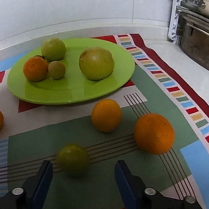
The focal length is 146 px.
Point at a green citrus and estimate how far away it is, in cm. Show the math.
Pixel: (73, 159)
Opposite edges: (61, 149), (86, 171)
Span in the image = √((86 − 61)² + (171 − 149)²) = 33 px
Physical span ≈ 2.8 cm
Depth = focal length × physical span / span in the image = 146 × 2.8 / 33 = 12.4 cm
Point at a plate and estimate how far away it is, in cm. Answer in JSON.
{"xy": [72, 94], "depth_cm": 18.1}
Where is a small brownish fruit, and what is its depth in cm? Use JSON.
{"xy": [56, 69], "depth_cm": 20.5}
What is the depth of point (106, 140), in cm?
15.2
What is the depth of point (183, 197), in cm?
10.3
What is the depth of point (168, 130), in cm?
11.6
